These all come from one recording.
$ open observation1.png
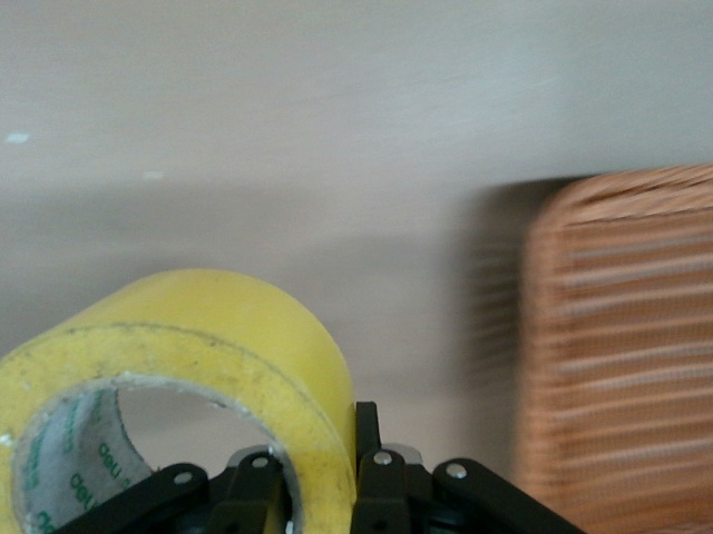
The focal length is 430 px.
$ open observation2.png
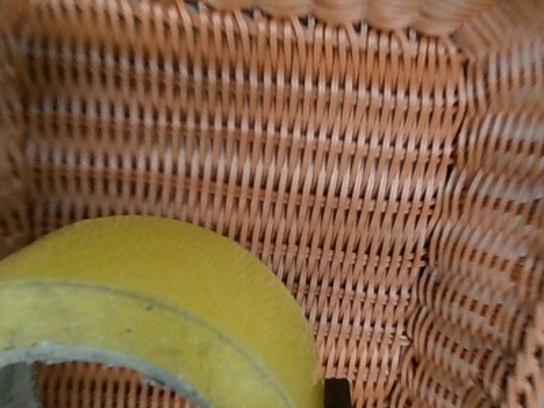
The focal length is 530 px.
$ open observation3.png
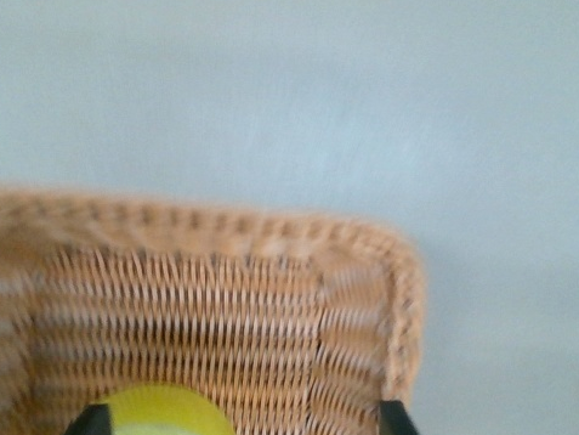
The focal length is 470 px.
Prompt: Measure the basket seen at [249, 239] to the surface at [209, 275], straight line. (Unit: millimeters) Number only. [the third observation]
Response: 48

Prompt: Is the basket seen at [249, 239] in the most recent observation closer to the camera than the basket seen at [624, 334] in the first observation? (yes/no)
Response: yes

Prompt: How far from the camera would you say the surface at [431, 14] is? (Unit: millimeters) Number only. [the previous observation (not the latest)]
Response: 181

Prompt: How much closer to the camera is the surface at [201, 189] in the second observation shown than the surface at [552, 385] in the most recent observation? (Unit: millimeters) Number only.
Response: 92

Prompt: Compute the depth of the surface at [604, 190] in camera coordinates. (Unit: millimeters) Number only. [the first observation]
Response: 225

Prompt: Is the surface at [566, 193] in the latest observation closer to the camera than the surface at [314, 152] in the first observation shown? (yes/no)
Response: no

